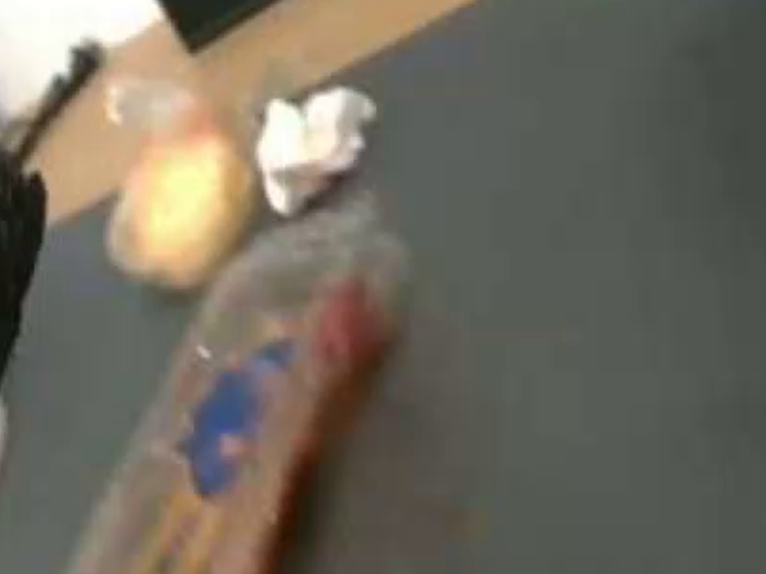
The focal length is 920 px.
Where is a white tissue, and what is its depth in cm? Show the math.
Location: (312, 141)
Endpoints: (274, 100), (338, 173)
Size in the image = sqrt((338 - 274)^2 + (173 - 100)^2) = 97 px
True size: about 5.3 cm
Distance = focal length * true size / size in the image = 920 * 5.3 / 97 = 50.3 cm
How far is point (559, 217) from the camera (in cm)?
36.5
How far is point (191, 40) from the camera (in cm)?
78.7
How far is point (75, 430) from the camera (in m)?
0.51
